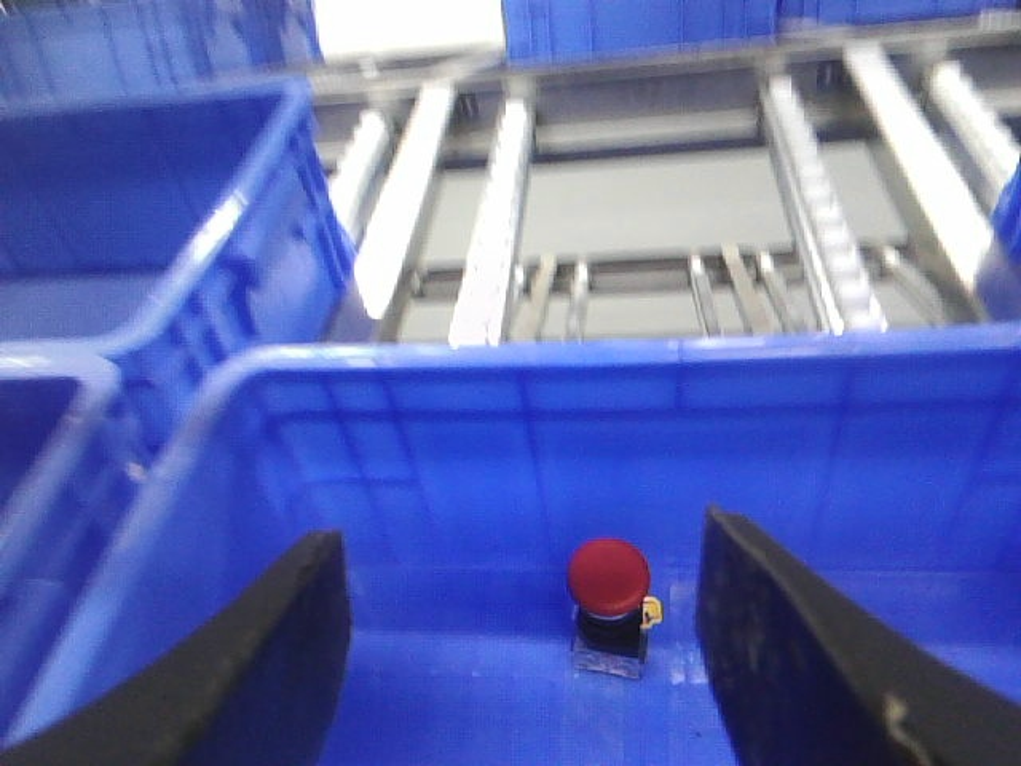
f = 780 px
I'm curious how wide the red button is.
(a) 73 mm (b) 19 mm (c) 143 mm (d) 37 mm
d
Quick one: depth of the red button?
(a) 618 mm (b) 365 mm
b
